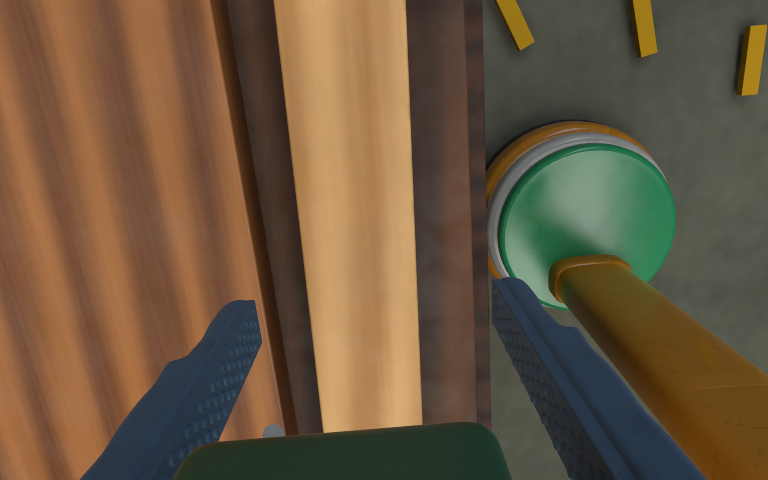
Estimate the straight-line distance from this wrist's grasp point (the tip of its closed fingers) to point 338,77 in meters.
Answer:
0.188

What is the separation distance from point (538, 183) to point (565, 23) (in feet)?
1.237

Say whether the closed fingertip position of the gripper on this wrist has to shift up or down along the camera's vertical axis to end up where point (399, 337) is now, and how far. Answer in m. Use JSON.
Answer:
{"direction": "down", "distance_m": 0.048}

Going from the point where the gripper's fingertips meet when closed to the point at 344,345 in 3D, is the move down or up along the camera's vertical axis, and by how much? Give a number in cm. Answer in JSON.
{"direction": "down", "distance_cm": 5.4}

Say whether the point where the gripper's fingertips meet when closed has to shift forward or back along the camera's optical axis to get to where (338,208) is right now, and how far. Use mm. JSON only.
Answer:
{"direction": "forward", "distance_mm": 162}

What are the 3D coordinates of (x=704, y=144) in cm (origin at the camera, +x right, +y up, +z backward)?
(73.4, 21.9, -110.4)

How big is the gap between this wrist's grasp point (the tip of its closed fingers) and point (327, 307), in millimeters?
190

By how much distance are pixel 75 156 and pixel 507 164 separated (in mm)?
845

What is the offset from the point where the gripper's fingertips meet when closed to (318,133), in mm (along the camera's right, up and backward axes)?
(-40, 94, -147)

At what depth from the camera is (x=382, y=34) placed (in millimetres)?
295

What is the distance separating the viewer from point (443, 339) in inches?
15.33

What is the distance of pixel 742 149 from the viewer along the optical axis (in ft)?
3.630

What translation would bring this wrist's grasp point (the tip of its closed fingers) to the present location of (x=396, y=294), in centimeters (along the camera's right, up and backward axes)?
(1.2, -1.5, -18.1)

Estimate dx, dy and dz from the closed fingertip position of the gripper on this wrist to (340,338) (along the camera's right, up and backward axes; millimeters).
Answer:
(-29, -49, -192)

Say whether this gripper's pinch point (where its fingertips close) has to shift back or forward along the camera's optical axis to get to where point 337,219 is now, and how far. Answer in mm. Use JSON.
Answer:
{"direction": "forward", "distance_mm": 164}

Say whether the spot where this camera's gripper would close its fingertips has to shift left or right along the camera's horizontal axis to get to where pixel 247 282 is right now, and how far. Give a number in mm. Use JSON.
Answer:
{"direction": "left", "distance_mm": 93}

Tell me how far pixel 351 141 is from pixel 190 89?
104 millimetres

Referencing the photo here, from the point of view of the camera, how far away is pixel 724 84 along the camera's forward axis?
1.064 meters

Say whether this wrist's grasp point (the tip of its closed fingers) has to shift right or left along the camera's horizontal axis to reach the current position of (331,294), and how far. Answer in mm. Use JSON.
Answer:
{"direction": "left", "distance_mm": 35}

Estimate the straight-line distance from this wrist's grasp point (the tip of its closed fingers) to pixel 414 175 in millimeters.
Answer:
198
